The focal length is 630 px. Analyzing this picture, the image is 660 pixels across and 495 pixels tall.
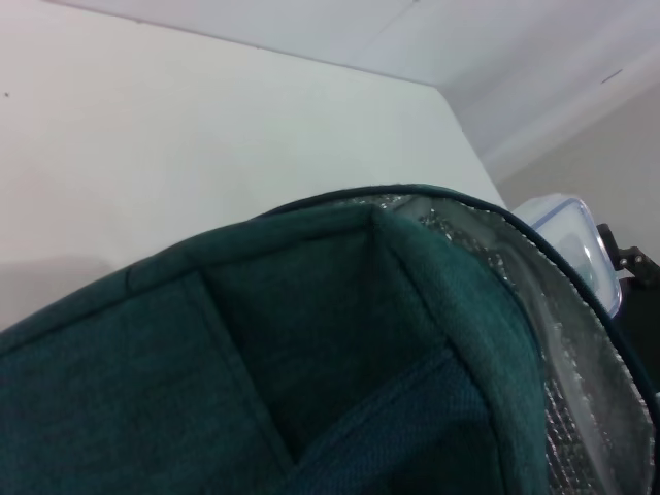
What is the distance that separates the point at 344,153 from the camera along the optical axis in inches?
24.63

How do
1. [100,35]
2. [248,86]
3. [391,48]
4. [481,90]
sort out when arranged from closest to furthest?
[100,35] < [248,86] < [391,48] < [481,90]

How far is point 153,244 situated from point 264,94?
0.750 feet

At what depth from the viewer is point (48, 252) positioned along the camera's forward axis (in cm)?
33.8

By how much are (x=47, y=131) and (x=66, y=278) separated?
0.320 ft

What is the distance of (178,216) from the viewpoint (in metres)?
0.42

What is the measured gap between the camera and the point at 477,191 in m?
0.83

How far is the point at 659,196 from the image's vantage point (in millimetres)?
1556

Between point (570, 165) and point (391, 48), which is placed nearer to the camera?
point (391, 48)

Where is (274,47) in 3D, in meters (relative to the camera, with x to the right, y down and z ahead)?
(-0.046, -0.195, 0.605)

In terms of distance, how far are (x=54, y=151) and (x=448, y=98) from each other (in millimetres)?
693

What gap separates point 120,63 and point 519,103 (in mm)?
860

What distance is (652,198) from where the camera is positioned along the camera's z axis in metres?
1.57

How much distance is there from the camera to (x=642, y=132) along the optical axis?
1.55 m

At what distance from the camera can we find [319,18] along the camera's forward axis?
586mm

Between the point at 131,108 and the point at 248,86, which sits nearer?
the point at 131,108

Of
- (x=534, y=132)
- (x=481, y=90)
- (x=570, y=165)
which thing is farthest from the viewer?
(x=570, y=165)

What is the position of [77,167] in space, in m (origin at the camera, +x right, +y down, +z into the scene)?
(-0.147, -0.050, 0.379)

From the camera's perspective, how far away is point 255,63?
0.58 metres

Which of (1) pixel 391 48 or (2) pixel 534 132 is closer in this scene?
(1) pixel 391 48

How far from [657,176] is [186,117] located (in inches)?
55.74

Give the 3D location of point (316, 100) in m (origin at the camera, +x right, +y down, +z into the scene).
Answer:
(-0.007, -0.150, 0.630)

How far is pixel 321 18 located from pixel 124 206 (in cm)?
29.9
